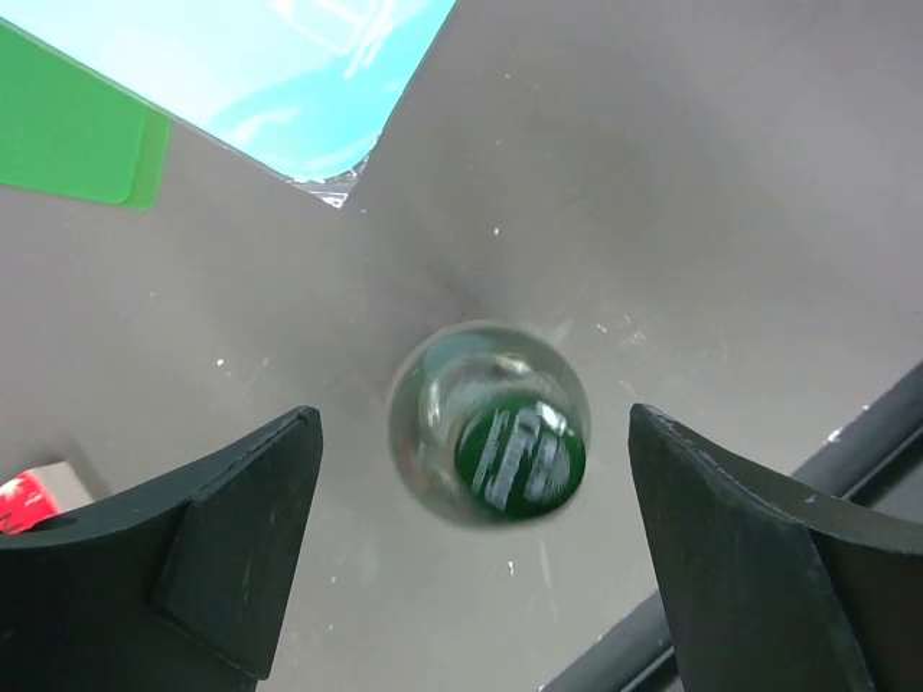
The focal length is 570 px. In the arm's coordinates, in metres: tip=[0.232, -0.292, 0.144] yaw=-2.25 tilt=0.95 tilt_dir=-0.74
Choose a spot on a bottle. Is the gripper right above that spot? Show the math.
Bottle: at (488, 410)
Spot straight below the gripper: (472, 419)
Offset right in the picture ≈ 0.000 m
Offset up in the picture ≈ 0.004 m
Picture right, in the arm's axes = (cos(yaw), sin(yaw)) = (cos(-2.25), sin(-2.25)) = (-0.628, -0.778)
Picture up, in the arm's axes = (-sin(yaw), cos(yaw)) = (0.778, -0.628)
Move = offset right × picture right + offset up × picture up = 0.000 × (-0.628, -0.778) + 0.004 × (0.778, -0.628) = (0.003, -0.003) m
Goal = tip + move = (0.232, -0.292) + (0.003, -0.003) = (0.235, -0.295) m
Length of the move = √(0.003² + (-0.003)²) = 0.004 m
Lined up (within 0.02 m)? 0.004 < 0.02, so yes
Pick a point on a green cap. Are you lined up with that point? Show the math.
Green cap: at (521, 453)
Spot straight below the gripper: (472, 419)
Offset right in the picture ≈ 0.006 m
Offset up in the picture ≈ -0.004 m
Picture right, in the arm's axes = (cos(yaw), sin(yaw)) = (cos(-2.25), sin(-2.25)) = (-0.628, -0.778)
Picture up, in the arm's axes = (-sin(yaw), cos(yaw)) = (0.778, -0.628)
Move = offset right × picture right + offset up × picture up = 0.006 × (-0.628, -0.778) + (-0.004) × (0.778, -0.628) = (-0.007, -0.002) m
Goal = tip + move = (0.232, -0.292) + (-0.007, -0.002) = (0.225, -0.294) m
Length of the move = √((-0.007)² + (-0.002)²) = 0.007 m
Lined up (within 0.02 m)? 0.007 < 0.02, so yes
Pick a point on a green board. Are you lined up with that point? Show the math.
Green board: at (78, 137)
Spot straight below the gripper: (472, 419)
Offset right in the picture ≈ -0.179 m
Offset up in the picture ≈ 0.128 m
Picture right, in the arm's axes = (cos(yaw), sin(yaw)) = (cos(-2.25), sin(-2.25)) = (-0.628, -0.778)
Picture up, in the arm's axes = (-sin(yaw), cos(yaw)) = (0.778, -0.628)
Move = offset right × picture right + offset up × picture up = -0.179 × (-0.628, -0.778) + 0.128 × (0.778, -0.628) = (0.212, 0.059) m
Goal = tip + move = (0.232, -0.292) + (0.212, 0.059) = (0.444, -0.233) m
Length of the move = √(0.212² + 0.059²) = 0.220 m
Lined up (within 0.02 m)? 0.220 ≥ 0.02, so no
